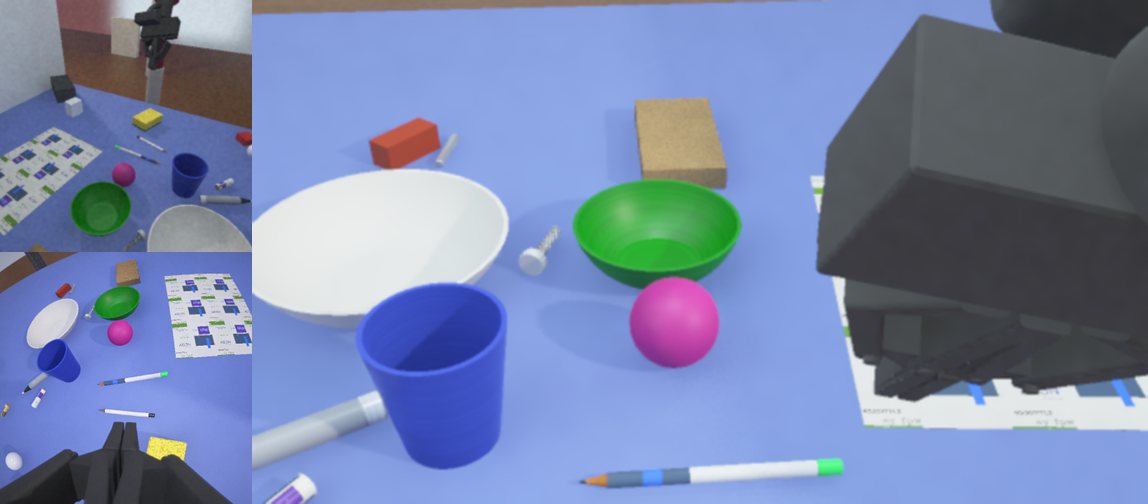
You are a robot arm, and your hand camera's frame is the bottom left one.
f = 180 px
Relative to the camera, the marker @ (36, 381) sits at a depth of 407 mm.
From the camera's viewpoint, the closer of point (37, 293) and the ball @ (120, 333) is the ball @ (120, 333).
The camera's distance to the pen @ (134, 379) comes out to 346 mm.
